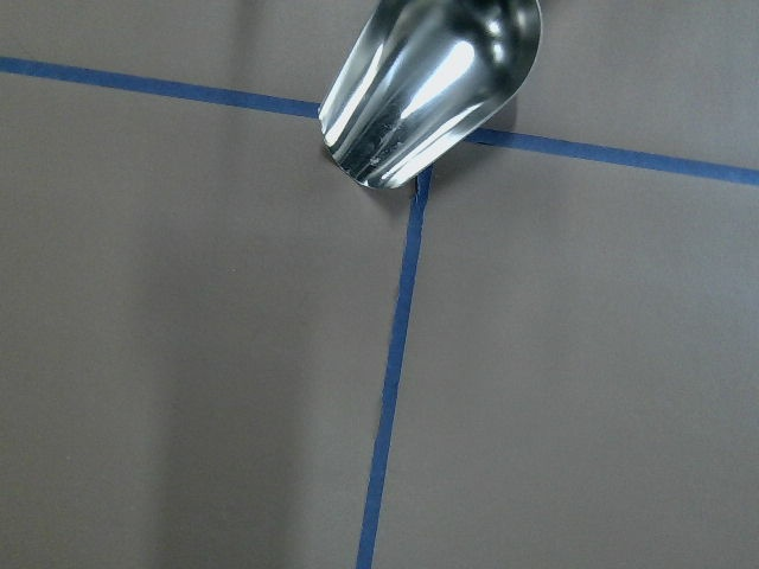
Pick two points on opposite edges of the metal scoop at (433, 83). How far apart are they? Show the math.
Physical size ≈ 9.2 cm
Opposite edges: (357, 42), (491, 115)
Size in pixels = √((491 - 357)² + (115 - 42)²) = 153 px
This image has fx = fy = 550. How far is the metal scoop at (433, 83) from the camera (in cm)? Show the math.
Distance = focal length · physical size / size in pixels = 550 · 9.2 / 153 = 33.1 cm
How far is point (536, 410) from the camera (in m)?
0.361
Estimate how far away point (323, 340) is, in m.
0.360
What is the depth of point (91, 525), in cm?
36.1
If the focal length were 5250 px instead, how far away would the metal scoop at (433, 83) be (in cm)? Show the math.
Distance = focal length · physical size / size in pixels = 5250 · 9.2 / 153 = 315.7 cm
